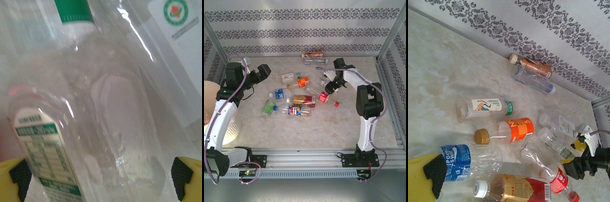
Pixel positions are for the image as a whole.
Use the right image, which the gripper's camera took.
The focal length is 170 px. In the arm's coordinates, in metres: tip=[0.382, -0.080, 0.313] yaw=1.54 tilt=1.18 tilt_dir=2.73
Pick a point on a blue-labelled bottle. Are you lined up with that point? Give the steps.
Blue-labelled bottle: at (469, 158)
Going straight down, the gripper lands at: (411, 192)
Offset right in the picture ~ 0.065 m
Offset up in the picture ~ 0.057 m
Picture right, in the arm's axes = (cos(yaw), sin(yaw)) = (cos(1.54), sin(1.54)) = (0.031, 1.000)
Picture up, in the arm's axes = (-sin(yaw), cos(yaw)) = (-1.000, 0.031)
Move = offset right * picture right + offset up * picture up = 0.065 * (0.031, 1.000) + 0.057 * (-1.000, 0.031) = (-0.055, 0.067) m
New position = tip + move = (0.382, -0.080) + (-0.055, 0.067) = (0.327, -0.013) m
Length of the move = sqrt((-0.055)**2 + 0.067**2) = 0.087 m
Lined up (within 0.02 m)? 0.087 >= 0.02, so no
